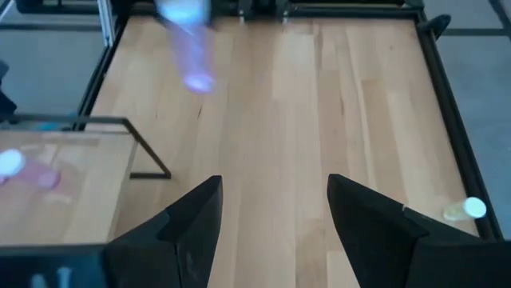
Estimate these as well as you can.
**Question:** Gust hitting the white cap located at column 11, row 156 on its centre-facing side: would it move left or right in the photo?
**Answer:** Left

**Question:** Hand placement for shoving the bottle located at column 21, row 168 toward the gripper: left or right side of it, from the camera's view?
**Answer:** Left

